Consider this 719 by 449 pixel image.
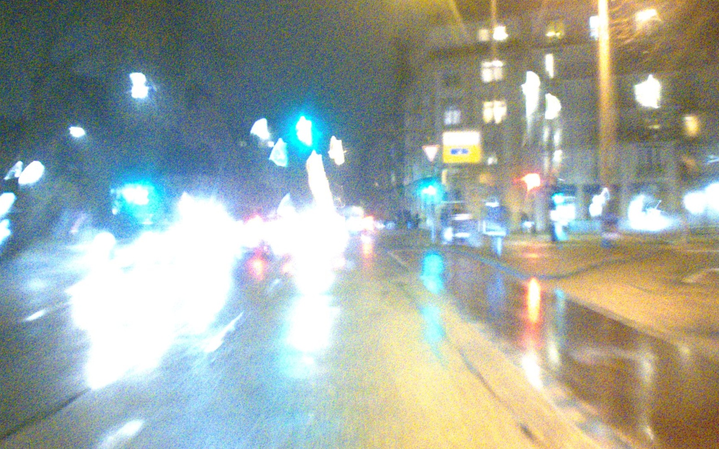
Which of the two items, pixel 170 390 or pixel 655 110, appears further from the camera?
pixel 655 110

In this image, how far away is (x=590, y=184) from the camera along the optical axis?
62.7 meters

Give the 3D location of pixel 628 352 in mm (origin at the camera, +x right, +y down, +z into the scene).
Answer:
(2887, 1311, 7721)

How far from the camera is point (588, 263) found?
18.9 meters

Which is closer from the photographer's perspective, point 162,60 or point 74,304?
point 74,304

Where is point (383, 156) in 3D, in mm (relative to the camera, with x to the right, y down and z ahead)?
(1212, -3214, 35941)

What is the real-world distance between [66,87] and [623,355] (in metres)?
38.4

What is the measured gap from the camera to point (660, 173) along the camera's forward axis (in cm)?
6205

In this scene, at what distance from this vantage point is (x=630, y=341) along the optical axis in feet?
26.5

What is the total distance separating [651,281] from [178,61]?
3002 cm

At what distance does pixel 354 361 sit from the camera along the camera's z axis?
7.43m

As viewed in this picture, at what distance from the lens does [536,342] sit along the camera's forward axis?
8219 mm

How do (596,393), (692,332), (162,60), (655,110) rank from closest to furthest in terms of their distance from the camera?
(596,393)
(692,332)
(162,60)
(655,110)

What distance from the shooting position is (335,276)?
17441 mm

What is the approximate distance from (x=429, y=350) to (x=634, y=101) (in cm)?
5982

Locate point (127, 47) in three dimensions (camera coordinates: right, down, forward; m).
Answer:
(-9.75, -7.08, 30.61)

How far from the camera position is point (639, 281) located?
15.2 m

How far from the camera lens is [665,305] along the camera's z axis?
11.4 metres

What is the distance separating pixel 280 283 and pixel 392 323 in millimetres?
6667

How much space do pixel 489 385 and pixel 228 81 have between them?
32075mm

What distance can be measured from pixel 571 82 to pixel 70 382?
6146 centimetres

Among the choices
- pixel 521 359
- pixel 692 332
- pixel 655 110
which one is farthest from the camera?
pixel 655 110
